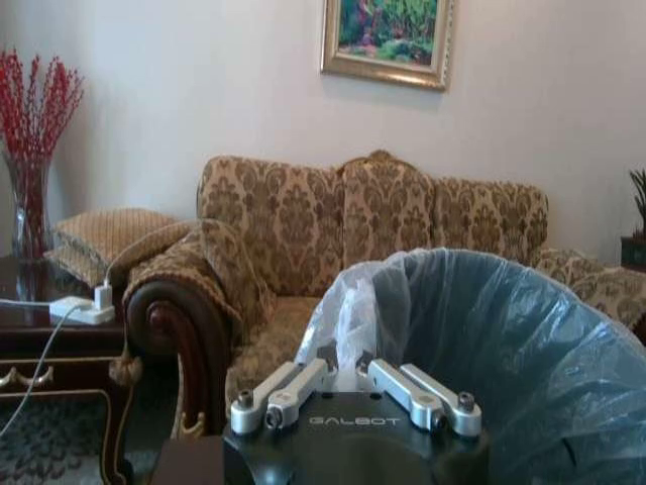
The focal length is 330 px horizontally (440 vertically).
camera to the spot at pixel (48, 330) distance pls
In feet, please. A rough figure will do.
4 feet.
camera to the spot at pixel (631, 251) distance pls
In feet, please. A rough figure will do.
8 feet.
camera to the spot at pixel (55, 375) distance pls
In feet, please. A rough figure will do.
4 feet.
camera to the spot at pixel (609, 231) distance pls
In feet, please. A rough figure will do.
8 feet.
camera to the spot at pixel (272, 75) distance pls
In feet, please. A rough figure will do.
6 feet.
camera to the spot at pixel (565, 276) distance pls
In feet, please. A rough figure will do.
6 feet.
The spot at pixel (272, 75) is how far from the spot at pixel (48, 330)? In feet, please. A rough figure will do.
5 feet.
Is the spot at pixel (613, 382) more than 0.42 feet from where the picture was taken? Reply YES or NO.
YES.
